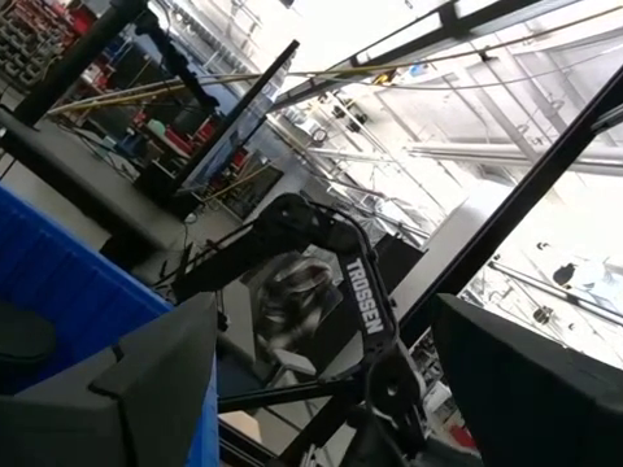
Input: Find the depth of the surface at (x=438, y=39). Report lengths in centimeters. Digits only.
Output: 199.4
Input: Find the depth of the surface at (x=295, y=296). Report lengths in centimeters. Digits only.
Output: 194.6
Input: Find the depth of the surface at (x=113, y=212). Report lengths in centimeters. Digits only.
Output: 85.8
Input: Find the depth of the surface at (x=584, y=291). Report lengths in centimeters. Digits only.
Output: 438.3
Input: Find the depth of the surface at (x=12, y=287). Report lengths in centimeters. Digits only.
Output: 39.9
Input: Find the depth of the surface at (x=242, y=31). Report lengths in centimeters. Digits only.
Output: 477.4
